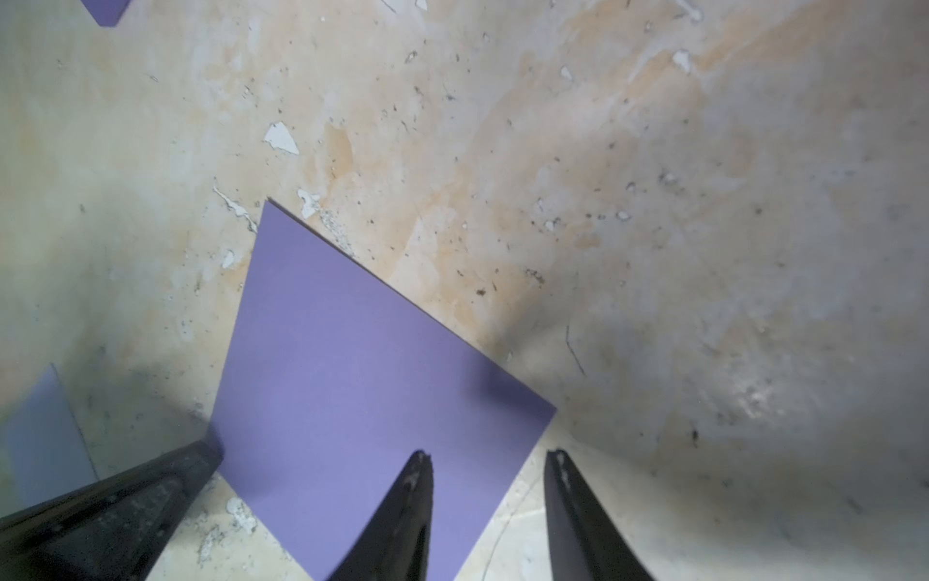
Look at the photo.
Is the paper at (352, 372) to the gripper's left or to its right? Left!
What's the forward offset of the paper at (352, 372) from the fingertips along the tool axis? The paper at (352, 372) is 4.5 cm ahead.
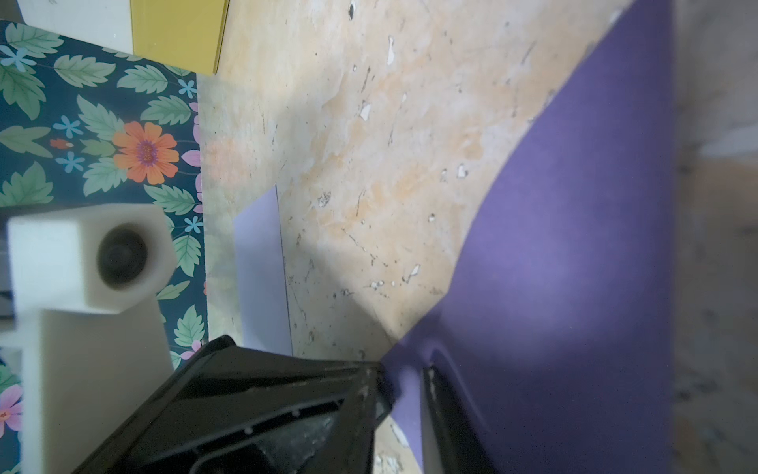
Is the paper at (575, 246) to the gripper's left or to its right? Right!
